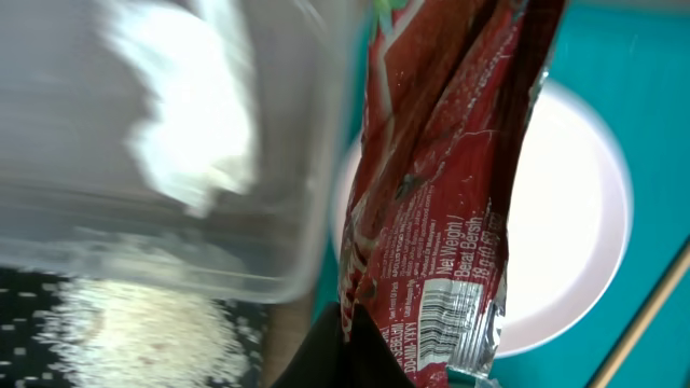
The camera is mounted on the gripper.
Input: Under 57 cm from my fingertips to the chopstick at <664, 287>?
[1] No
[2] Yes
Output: 2
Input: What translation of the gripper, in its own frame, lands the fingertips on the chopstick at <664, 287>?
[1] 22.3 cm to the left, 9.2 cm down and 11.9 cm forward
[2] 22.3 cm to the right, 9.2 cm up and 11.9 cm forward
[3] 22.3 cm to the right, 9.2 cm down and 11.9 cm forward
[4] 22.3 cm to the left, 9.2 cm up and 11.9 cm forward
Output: 3
